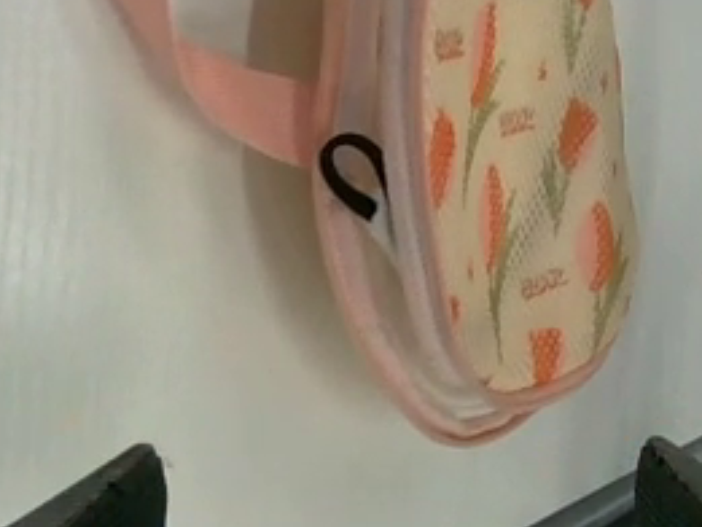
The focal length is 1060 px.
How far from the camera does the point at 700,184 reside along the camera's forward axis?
0.610 metres

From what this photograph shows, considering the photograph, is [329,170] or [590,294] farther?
[590,294]

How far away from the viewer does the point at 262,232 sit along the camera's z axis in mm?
282

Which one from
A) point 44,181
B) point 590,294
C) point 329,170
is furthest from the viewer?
point 590,294

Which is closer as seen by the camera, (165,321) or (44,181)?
(44,181)

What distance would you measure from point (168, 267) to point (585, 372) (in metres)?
0.151

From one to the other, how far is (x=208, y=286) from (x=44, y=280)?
5.1cm

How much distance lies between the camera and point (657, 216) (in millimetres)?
550

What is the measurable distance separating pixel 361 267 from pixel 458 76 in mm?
53

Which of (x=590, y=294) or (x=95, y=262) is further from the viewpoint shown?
(x=590, y=294)

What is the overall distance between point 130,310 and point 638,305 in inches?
14.02

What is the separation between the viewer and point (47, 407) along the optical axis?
0.228m

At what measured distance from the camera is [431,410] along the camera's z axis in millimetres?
292

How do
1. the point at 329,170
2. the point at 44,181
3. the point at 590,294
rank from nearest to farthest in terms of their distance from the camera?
the point at 44,181, the point at 329,170, the point at 590,294

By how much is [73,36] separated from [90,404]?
0.080 meters

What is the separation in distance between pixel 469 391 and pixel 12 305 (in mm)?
132

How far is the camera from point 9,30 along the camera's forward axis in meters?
0.212

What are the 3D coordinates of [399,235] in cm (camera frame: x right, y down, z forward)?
(1.2, -0.6, 25.3)

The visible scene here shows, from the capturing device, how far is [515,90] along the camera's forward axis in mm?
303

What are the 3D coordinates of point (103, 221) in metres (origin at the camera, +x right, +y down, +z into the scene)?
(-0.054, -0.009, 0.237)

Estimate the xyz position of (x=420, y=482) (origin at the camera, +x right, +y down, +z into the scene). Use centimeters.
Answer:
(2.5, 7.7, 36.6)

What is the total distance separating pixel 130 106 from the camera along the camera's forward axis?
0.240 meters

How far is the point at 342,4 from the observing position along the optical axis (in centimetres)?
24.8
